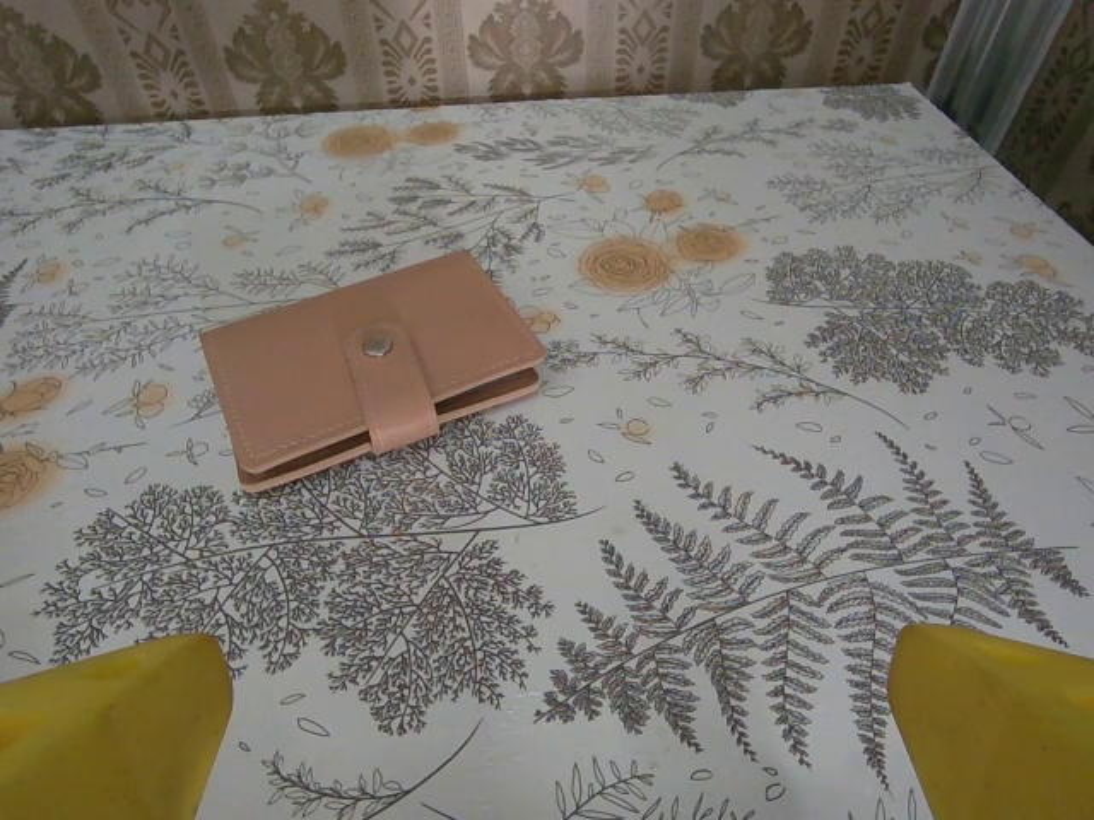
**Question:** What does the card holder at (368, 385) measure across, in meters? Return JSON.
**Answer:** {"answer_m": 0.103}

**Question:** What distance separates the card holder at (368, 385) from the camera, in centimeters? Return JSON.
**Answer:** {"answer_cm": 21.3}

